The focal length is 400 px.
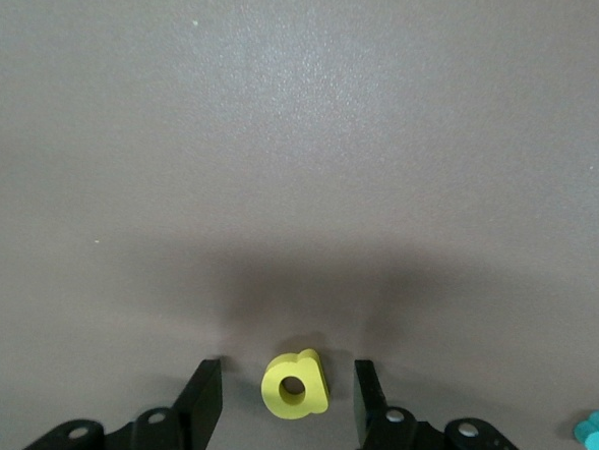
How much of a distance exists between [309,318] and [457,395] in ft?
0.226

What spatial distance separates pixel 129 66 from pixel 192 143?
3.7cm

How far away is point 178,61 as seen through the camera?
14.9 cm

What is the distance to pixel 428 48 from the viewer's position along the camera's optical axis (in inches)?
5.65

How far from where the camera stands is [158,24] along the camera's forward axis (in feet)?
0.486

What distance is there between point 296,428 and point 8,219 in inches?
5.70

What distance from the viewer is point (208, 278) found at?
6.24 inches

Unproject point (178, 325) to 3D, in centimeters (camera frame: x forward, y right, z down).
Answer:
(16.1, -4.9, 4.1)

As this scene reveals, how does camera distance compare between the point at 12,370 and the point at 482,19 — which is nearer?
the point at 482,19

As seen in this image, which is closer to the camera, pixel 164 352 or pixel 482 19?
pixel 482 19

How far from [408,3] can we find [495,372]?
0.147m

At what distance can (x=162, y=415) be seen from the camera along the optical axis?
115 mm

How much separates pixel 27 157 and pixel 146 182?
48mm

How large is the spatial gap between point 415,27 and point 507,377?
0.141 m

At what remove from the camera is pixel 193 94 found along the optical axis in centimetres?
15.0

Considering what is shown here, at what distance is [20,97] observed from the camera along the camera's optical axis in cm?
15.4

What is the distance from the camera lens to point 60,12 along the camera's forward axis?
0.150 m

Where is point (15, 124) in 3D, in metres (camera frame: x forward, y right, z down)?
(0.155, -0.110, -0.039)

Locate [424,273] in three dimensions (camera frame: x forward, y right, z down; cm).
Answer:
(15.3, 4.9, 1.9)

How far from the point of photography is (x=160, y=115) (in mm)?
152

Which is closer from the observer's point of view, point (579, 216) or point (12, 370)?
point (579, 216)
